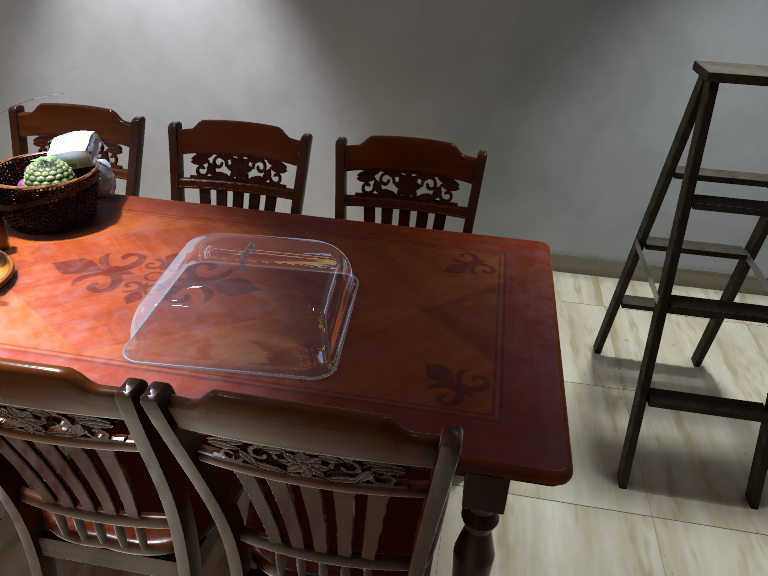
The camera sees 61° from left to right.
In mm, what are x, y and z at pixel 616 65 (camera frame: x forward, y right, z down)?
(2718, 964, -923)

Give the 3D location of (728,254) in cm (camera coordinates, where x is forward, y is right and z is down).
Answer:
(215.6, 113.3, -11.0)

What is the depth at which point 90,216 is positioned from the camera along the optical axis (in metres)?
1.701

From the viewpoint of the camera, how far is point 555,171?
297.9 cm

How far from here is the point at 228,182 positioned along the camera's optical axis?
1897 mm

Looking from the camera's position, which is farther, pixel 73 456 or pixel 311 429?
pixel 73 456

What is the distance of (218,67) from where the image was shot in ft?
9.884

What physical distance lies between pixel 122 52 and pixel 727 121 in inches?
106.59

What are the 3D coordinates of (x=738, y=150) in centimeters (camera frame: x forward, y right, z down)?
(279.9, 151.4, -58.7)

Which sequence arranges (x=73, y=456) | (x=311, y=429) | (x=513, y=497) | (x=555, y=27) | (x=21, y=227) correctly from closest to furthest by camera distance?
(x=311, y=429), (x=73, y=456), (x=21, y=227), (x=513, y=497), (x=555, y=27)

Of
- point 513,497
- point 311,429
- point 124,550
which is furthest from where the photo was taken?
point 513,497

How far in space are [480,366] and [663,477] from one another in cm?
115.3

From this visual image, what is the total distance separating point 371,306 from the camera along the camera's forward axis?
140.9 cm

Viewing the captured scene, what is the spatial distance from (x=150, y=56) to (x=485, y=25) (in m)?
1.539

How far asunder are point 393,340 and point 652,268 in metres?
2.216

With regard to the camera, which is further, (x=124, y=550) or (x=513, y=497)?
(x=513, y=497)

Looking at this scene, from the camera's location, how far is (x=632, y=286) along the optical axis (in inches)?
122.48

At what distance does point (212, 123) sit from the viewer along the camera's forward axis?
1857 millimetres

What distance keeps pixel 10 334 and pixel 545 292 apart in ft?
3.658

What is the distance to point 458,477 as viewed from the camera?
2.012m

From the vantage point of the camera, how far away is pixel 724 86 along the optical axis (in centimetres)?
268.7

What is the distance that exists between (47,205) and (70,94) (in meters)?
1.922

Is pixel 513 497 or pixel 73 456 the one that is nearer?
pixel 73 456
